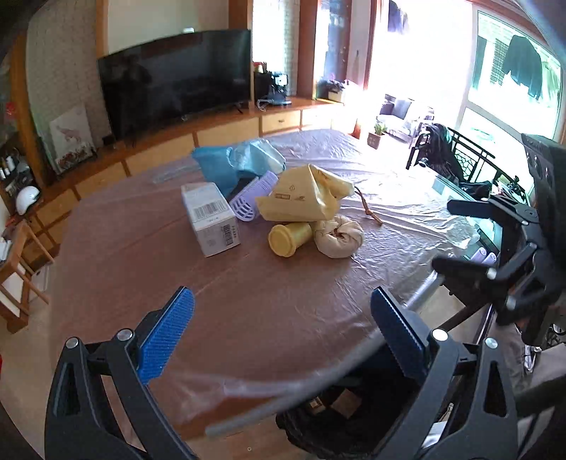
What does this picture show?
A robot's gripper faces a brown covered table holding a white box, a few bags and some small items, in a room with a large TV and windows.

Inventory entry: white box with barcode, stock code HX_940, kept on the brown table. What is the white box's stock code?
The white box's stock code is HX_940.

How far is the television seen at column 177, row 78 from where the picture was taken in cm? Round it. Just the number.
123

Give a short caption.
Robot grippers at a table of small household items.

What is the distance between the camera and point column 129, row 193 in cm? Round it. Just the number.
32

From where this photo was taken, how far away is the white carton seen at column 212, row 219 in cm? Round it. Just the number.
21

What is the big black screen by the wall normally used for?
Watching shows and videos

